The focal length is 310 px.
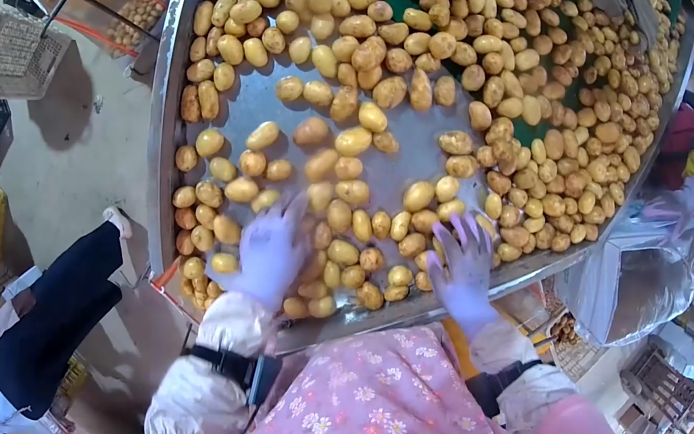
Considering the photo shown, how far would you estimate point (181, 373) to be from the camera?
0.288 m

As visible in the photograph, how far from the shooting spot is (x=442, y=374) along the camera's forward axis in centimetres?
30.7

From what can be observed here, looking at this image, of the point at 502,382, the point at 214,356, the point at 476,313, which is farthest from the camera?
the point at 476,313

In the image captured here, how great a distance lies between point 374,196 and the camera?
523 mm

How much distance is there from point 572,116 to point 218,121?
650mm

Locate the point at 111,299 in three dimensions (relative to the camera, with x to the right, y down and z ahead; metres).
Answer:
(-1.084, 0.358, 1.101)

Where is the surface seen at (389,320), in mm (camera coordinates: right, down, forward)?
(76, 183, 535)

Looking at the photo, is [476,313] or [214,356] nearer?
[214,356]

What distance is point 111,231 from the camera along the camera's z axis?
1047 mm

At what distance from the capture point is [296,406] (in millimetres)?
266

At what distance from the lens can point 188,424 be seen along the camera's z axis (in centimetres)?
24.3

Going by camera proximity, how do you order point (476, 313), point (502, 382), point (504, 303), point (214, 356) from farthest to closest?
point (504, 303) > point (476, 313) > point (502, 382) > point (214, 356)

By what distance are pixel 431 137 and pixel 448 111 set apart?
5.5 cm

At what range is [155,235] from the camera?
41.6 centimetres

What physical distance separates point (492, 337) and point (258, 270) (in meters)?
0.344

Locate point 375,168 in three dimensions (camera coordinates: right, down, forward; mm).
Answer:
(46, -78, 499)

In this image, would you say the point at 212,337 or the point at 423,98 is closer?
the point at 212,337

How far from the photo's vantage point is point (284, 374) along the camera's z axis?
430 millimetres

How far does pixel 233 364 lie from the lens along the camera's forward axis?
32.4 cm

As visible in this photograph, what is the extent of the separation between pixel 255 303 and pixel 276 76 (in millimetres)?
337

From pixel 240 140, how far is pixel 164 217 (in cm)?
17.2

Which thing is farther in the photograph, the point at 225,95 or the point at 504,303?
the point at 504,303

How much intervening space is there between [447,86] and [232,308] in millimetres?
442
